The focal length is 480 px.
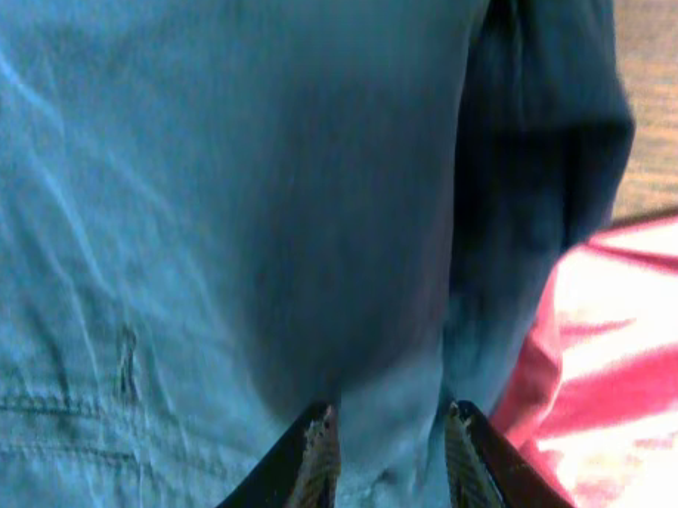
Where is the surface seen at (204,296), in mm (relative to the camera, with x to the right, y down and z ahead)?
(-50, 16, 189)

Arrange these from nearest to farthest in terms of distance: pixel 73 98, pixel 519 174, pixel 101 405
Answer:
pixel 519 174 → pixel 73 98 → pixel 101 405

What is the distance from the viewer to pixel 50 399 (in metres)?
0.217

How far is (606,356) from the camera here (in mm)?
182

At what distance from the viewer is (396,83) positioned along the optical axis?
0.158 meters

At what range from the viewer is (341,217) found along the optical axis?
170 millimetres

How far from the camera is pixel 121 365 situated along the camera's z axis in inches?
8.21

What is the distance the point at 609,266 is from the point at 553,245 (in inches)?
1.18

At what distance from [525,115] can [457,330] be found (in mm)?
79

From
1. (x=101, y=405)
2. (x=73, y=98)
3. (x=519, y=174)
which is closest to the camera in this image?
(x=519, y=174)

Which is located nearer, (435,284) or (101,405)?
(435,284)

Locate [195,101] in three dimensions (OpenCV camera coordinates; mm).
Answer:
(-51, -55, 178)

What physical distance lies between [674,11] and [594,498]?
0.645ft

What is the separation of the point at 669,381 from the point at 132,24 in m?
0.245

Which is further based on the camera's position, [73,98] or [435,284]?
[73,98]

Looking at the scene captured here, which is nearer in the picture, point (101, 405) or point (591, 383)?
point (591, 383)

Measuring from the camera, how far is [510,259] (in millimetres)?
167

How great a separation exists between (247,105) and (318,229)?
0.163 feet

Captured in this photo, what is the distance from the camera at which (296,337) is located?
17.9 cm

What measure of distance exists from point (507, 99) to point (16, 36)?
179mm

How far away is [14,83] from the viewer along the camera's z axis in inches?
7.60

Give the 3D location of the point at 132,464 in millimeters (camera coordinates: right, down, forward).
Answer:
(-88, 90, 215)

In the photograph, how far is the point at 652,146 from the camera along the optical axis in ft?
0.556
